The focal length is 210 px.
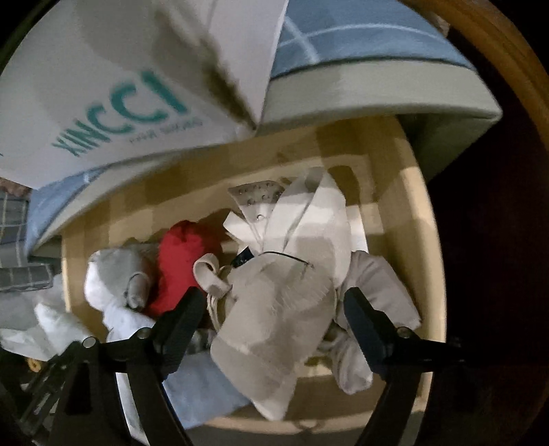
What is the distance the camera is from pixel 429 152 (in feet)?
0.339

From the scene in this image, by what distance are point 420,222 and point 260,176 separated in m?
0.148

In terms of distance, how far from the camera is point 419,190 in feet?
0.339

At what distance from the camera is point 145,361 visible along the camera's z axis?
0.054m

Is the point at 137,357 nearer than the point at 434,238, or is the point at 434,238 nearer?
the point at 137,357

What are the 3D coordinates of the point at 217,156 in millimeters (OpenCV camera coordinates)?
(-62, -83, 216)

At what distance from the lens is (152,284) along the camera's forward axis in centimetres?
16.1

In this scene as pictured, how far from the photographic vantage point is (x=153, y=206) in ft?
0.759

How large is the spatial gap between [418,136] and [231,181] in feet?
0.567

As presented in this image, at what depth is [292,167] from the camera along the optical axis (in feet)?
0.641

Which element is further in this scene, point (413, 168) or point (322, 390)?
point (322, 390)

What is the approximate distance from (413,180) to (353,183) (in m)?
0.077

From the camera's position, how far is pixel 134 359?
0.173 ft

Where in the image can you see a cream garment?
(275, 326)

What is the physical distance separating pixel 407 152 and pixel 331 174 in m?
0.084

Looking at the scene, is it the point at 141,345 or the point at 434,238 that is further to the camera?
the point at 434,238

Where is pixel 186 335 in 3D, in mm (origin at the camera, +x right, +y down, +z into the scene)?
(-40, 46, 83)

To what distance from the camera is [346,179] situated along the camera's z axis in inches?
7.16
